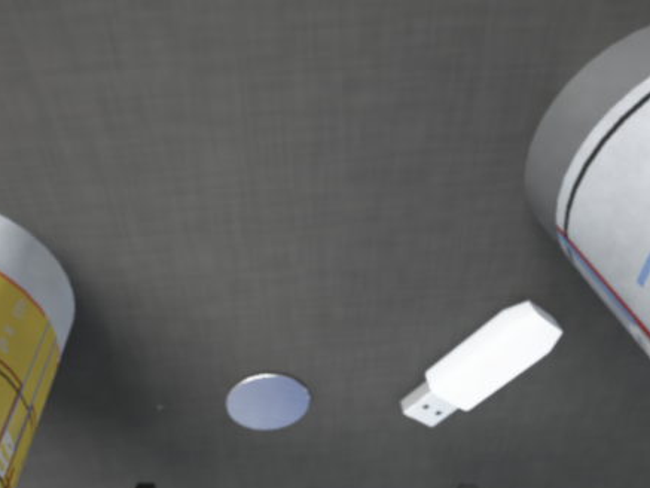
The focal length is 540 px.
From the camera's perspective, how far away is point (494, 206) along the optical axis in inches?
4.90

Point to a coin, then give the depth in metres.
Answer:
[266,399], 0.149 metres

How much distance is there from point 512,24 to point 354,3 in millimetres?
29

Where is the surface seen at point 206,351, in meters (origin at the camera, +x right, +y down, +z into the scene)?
(-0.031, 0.029, 0.138)

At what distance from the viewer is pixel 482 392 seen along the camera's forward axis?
14.8cm

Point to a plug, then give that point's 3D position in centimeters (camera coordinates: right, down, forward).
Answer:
(484, 362), at (4.1, 3.1, 14.1)

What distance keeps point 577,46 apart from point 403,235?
49mm

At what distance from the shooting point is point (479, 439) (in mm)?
176

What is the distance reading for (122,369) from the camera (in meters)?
0.14

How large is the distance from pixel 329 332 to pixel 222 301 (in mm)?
30

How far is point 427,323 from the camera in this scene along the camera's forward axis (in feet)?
0.47

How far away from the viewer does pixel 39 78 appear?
0.10m

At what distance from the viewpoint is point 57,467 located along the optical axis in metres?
0.16

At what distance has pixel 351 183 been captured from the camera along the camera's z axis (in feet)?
0.38

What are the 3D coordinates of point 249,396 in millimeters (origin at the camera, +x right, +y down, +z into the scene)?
(-21, 43, 147)
